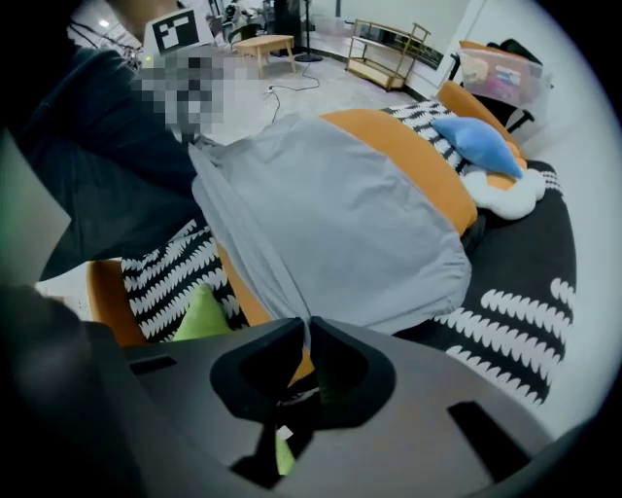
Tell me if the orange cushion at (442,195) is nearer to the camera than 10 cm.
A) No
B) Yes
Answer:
A) No
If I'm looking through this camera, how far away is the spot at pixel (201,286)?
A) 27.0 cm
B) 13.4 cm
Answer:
A) 27.0 cm
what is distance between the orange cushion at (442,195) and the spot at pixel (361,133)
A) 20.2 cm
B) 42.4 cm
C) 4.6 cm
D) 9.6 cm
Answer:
A) 20.2 cm
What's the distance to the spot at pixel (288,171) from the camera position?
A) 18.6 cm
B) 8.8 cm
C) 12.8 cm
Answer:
A) 18.6 cm
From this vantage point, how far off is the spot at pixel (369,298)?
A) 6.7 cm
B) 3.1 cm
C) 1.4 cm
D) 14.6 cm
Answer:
D) 14.6 cm
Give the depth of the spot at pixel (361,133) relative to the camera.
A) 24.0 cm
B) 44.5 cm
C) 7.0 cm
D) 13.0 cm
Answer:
A) 24.0 cm
